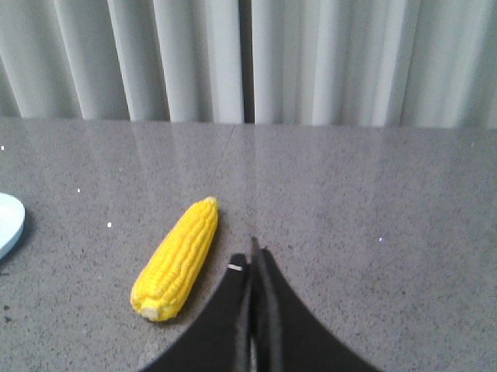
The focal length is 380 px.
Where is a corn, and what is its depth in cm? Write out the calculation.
Pixel: (177, 260)
Edge pixels: (158, 245), (201, 269)
Span in pixels = √((201 − 158)² + (269 − 245)²) = 49 px
Physical span ≈ 5.0 cm
Depth = focal length × physical span / span in pixels = 380 × 5.0 / 49 = 38.8 cm
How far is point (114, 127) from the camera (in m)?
0.77
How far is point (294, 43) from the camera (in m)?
0.69
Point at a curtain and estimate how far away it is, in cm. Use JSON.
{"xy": [248, 58], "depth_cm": 72.7}
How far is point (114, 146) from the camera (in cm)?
69.1
